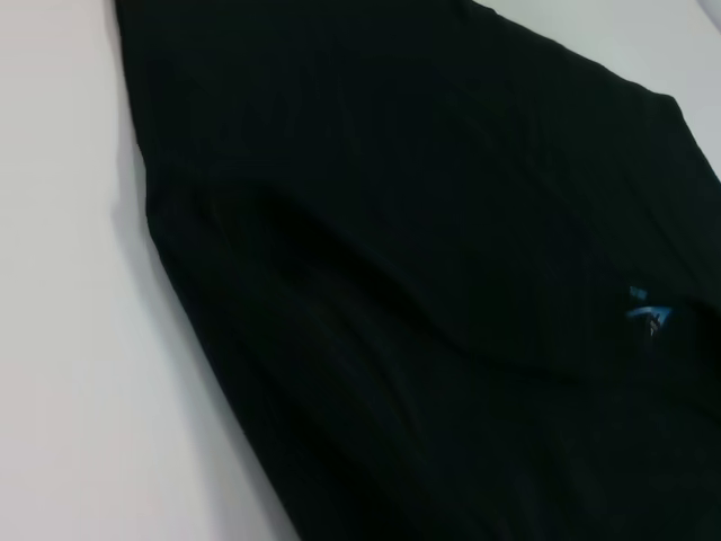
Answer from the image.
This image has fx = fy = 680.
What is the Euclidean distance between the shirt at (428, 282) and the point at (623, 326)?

Straight line: 13.9 centimeters.

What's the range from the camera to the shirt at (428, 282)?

Around 29.3 centimeters.

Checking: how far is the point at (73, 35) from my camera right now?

Its depth is about 26.5 centimeters.

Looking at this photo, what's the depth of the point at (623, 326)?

37.1 centimeters from the camera.

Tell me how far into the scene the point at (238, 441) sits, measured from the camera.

21.0 centimeters or so.

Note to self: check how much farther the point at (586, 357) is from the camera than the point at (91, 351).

The gap is 13.3 centimeters.

